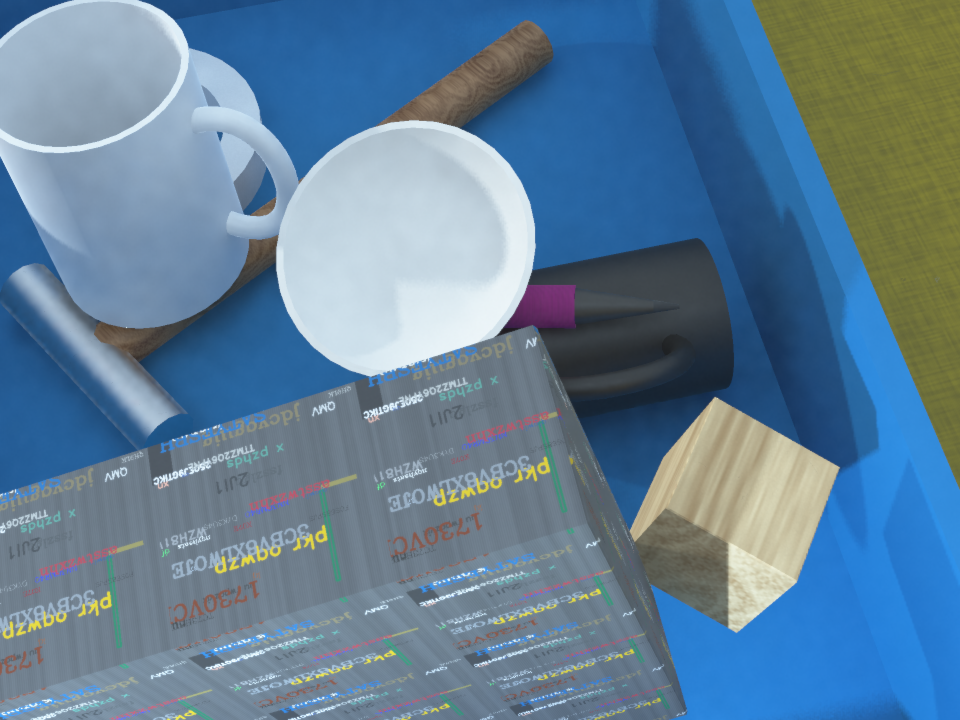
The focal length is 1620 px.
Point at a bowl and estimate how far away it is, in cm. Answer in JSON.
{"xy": [405, 246], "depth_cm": 65.1}
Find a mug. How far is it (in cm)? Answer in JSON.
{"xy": [141, 186], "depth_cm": 64.3}
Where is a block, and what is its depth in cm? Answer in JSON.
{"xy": [731, 515], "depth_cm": 54.7}
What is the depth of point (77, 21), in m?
0.673
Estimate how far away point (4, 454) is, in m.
0.714
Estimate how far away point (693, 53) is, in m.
0.753
